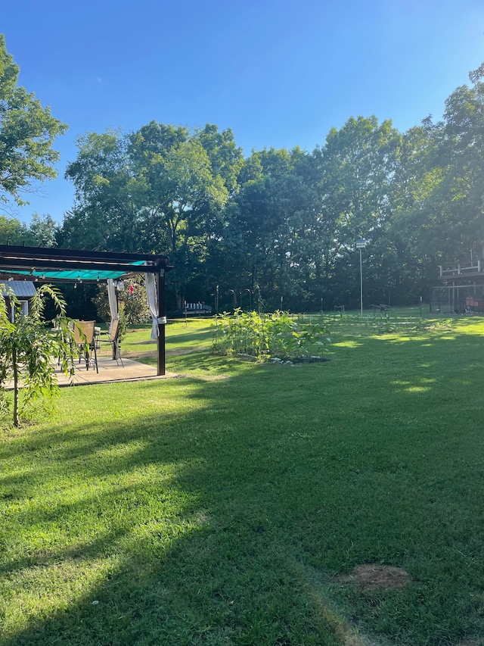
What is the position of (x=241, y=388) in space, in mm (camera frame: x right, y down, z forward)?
(-5, 900, 6219)

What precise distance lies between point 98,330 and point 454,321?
14217 millimetres

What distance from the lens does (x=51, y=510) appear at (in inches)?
106

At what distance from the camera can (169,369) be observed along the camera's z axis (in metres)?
8.10

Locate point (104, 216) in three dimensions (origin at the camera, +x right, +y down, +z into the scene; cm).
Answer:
(-905, -698, 2962)

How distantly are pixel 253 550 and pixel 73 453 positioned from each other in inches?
80.7

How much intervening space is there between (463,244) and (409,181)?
35.2 ft

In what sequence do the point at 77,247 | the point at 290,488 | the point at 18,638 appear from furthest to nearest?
the point at 77,247, the point at 290,488, the point at 18,638

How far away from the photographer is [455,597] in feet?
6.14

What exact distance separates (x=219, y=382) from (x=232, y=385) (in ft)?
1.13

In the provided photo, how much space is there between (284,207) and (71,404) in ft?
96.3

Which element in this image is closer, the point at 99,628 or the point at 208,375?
the point at 99,628

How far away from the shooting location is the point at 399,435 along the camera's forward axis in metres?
3.98

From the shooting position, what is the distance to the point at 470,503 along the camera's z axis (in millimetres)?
2693

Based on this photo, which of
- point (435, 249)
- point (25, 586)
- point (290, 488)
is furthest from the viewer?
point (435, 249)

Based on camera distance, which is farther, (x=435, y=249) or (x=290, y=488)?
(x=435, y=249)

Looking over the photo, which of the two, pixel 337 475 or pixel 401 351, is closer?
pixel 337 475

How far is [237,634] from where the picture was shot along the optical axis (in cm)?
169

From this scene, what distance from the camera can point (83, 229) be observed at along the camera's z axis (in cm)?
2914

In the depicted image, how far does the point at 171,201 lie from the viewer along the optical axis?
31.0m

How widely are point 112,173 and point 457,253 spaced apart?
78.1 feet

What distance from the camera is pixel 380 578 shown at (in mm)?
2029

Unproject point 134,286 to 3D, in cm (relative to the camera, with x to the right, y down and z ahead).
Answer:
(-472, -159, 1967)
